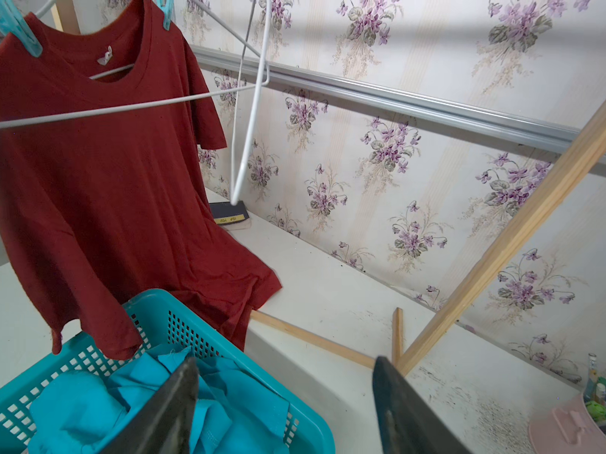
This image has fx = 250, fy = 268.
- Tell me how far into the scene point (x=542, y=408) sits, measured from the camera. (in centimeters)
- around 48.8 cm
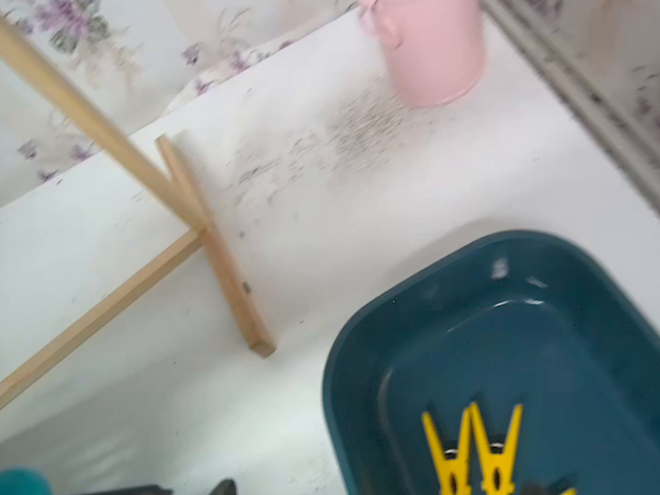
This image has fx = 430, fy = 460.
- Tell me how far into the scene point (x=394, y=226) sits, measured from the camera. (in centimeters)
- around 34.5 cm
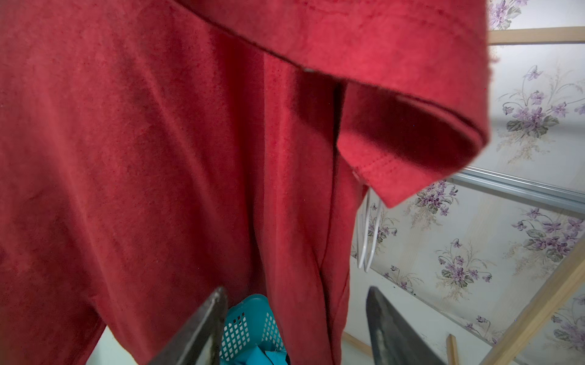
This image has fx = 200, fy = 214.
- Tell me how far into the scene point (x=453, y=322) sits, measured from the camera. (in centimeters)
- around 56.0 cm
